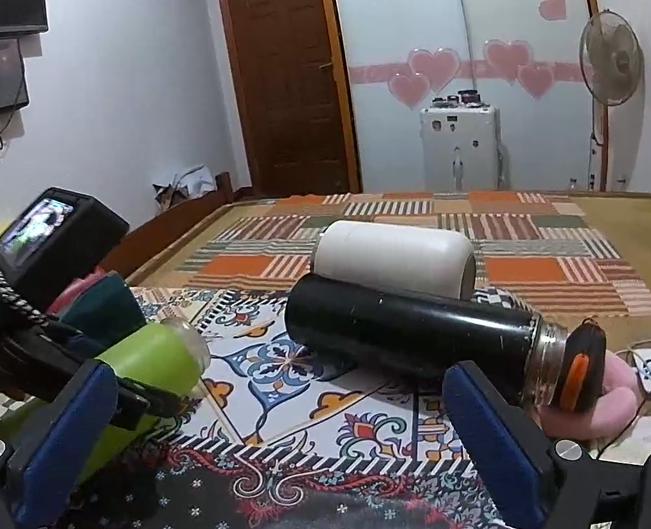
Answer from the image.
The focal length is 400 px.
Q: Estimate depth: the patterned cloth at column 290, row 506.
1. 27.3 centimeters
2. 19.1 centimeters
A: 2. 19.1 centimeters
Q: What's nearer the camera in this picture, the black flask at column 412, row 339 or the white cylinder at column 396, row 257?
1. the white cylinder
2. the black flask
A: 2. the black flask
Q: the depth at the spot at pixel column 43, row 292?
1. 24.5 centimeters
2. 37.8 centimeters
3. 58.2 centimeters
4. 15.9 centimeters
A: 4. 15.9 centimeters
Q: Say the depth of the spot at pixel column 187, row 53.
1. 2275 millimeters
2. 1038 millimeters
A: 1. 2275 millimeters
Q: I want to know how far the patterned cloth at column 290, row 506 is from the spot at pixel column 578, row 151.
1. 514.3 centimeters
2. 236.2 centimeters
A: 2. 236.2 centimeters
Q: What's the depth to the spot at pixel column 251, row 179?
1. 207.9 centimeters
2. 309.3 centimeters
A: 2. 309.3 centimeters
